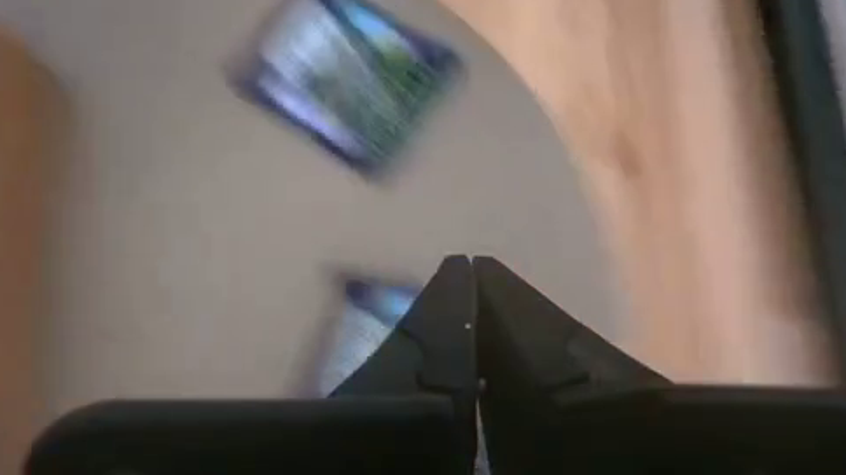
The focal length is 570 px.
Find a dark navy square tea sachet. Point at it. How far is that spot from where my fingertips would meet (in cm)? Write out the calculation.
Where the fingertips would meet: pixel (473, 282), depth ~ 10.9 cm
Dark navy square tea sachet: pixel (350, 75), depth ~ 23.1 cm
Ahead = object depth - fingertip depth = 23.1 - 10.9 = 12.2 cm
Right of the fingertips ~ -3.8 cm
Down from the fingertips ~ -6.3 cm
Distance = sqrt(ahead**2 + right**2 + down**2) = sqrt(12.2**2 + (-3.8)**2 + (-6.3)**2) = 14.2 cm
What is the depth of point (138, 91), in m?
0.232
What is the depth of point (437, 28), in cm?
24.1
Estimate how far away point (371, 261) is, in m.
0.218
